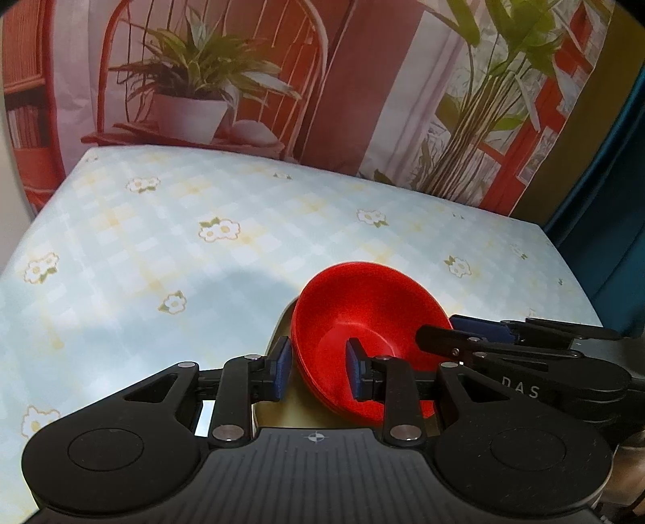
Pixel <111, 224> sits 277 mm from the camera.
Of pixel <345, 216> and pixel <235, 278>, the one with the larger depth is pixel <345, 216>.
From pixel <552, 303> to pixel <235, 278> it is 501 mm.
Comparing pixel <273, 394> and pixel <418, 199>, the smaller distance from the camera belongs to pixel <273, 394>.
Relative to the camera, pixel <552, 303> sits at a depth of 393 mm.
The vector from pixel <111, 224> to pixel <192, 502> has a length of 332 mm.
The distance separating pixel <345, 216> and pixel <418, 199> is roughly 168 mm.
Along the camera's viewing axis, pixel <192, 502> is 35 mm out.
